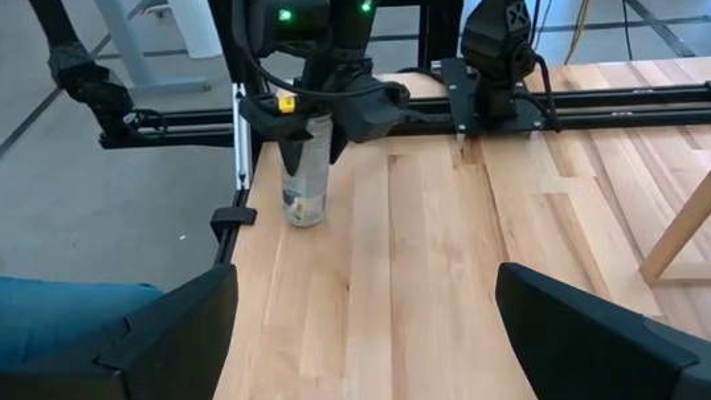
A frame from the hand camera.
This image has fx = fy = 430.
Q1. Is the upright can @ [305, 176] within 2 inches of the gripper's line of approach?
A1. No

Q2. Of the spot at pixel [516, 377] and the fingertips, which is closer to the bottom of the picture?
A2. The spot at pixel [516, 377].

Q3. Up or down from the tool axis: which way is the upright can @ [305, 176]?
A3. Down.

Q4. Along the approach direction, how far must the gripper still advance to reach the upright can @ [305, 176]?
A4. Roughly 36.7 centimetres.

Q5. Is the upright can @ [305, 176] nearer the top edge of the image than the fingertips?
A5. Yes.

